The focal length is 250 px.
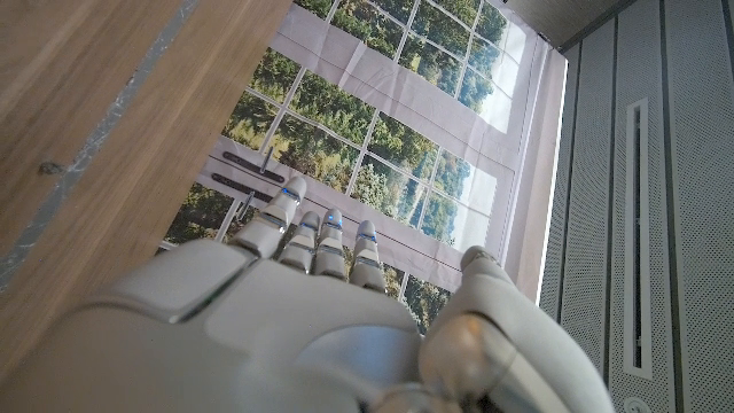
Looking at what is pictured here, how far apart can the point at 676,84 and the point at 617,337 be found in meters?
1.099

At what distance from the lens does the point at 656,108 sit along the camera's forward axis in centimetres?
120.3

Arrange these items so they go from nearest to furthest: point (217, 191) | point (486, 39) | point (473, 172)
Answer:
point (217, 191) < point (473, 172) < point (486, 39)

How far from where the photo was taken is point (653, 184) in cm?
111.0

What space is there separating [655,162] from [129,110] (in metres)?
1.744

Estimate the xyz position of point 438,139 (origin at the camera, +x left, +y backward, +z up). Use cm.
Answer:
(-18.5, -70.5, 19.5)

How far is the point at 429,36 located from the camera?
760 millimetres

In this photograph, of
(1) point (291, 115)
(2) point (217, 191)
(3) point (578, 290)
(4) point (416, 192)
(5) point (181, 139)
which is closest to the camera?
(5) point (181, 139)

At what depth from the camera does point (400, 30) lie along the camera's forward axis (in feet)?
2.398

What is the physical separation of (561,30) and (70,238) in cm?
261.0

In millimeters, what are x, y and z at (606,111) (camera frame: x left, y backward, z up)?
(-1303, -1418, 533)

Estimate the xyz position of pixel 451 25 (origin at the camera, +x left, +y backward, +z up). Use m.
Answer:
(-0.248, -0.795, 0.547)

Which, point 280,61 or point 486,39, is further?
point 486,39

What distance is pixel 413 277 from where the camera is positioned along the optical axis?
24.33 inches

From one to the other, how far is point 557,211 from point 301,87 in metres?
1.533

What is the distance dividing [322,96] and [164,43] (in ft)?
1.214

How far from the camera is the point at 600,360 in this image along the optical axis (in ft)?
3.493

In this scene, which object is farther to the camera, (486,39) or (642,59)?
(642,59)

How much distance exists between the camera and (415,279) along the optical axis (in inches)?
24.37

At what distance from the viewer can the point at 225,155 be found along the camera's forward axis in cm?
51.6

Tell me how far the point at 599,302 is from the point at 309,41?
148.3 centimetres

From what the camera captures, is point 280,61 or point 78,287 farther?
point 280,61

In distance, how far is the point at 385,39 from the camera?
0.708 metres
